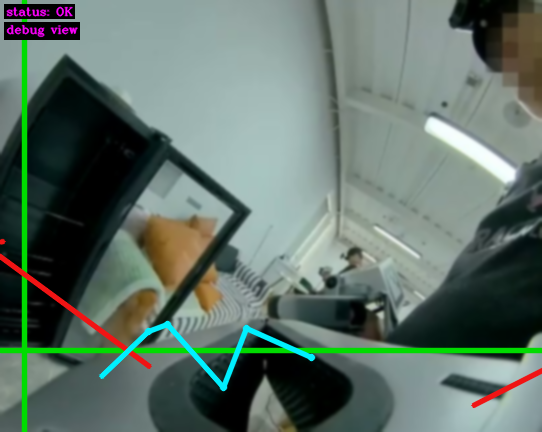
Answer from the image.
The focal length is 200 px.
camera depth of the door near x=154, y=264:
2.5 feet
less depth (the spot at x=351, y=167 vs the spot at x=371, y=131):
the spot at x=371, y=131
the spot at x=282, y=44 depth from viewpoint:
4.2 feet
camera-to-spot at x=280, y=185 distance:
7.7 feet
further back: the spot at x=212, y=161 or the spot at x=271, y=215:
the spot at x=271, y=215
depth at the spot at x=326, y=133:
8.3 feet
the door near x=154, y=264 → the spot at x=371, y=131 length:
9.4 feet
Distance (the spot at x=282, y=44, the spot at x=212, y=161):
3.6 feet
